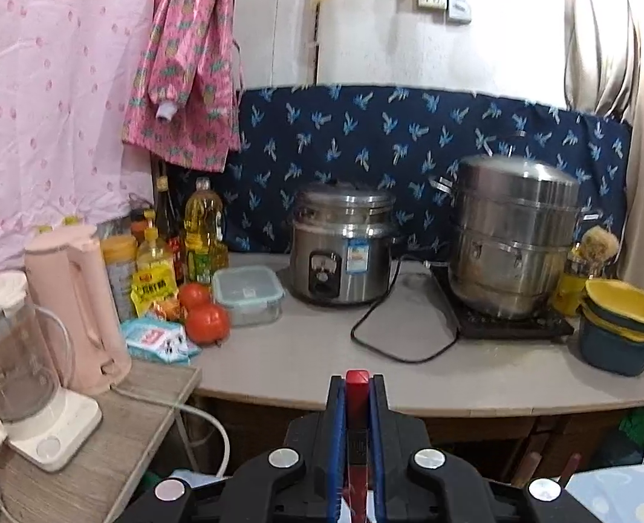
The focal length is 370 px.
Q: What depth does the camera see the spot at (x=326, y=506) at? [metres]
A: 0.064 metres
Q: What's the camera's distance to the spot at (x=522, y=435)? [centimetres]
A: 68.8 centimetres
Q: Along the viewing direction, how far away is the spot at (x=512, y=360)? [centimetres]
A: 65.0 centimetres
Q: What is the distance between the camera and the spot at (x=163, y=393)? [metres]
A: 0.513 metres
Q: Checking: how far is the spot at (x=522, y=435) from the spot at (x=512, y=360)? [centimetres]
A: 21.5 centimetres
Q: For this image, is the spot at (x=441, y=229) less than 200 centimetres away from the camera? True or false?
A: True
